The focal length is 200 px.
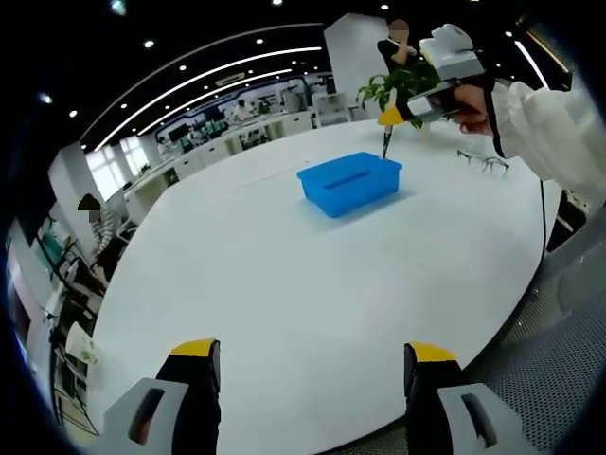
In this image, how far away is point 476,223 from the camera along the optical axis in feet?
0.810

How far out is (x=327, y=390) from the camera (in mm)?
142

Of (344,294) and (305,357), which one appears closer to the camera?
(305,357)

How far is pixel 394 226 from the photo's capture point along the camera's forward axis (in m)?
0.280

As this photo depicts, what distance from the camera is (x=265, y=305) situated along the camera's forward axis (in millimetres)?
223

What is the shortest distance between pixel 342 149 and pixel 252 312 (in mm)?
579

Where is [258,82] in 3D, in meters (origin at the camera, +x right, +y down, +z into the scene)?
(-1.524, -4.425, 3.913)

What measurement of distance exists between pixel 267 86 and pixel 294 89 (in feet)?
2.535

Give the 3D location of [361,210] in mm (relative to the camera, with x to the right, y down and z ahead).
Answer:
(78, -59, 323)

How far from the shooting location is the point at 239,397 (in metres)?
0.143

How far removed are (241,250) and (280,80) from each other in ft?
19.483

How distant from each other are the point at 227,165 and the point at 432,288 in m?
0.885

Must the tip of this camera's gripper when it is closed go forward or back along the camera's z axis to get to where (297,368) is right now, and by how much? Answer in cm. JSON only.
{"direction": "forward", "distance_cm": 4.7}

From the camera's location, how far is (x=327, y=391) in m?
0.141

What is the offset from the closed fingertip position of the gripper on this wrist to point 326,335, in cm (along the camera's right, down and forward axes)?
(0.8, 2.9, 6.8)

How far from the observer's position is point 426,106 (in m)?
0.168

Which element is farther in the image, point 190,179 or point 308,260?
point 190,179

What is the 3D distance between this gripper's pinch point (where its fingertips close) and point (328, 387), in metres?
0.072

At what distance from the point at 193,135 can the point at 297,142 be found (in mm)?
5044

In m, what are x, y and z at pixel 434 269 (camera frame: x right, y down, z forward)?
(0.145, 0.028, 0.210)

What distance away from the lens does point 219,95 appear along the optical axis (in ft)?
12.462

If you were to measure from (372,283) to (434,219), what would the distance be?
0.160 m

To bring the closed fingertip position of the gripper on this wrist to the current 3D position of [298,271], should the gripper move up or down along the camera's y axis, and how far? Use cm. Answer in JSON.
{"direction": "up", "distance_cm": 2.6}

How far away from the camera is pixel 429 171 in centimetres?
39.8

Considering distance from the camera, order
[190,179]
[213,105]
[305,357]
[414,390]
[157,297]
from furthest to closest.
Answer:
[213,105]
[190,179]
[157,297]
[305,357]
[414,390]

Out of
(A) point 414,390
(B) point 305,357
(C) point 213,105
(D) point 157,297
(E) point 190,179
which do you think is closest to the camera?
(A) point 414,390
